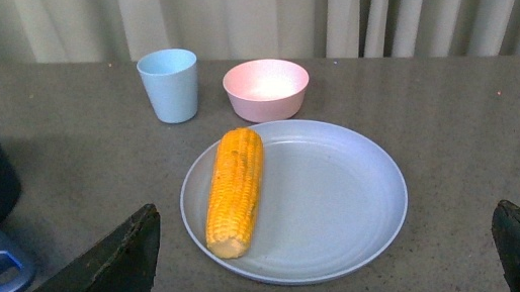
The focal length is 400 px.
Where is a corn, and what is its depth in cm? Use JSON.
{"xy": [234, 198], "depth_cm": 36.5}
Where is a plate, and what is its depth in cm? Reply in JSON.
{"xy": [333, 193], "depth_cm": 42.7}
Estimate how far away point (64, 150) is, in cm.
50.6
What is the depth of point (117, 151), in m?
0.50
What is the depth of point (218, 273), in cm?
35.3
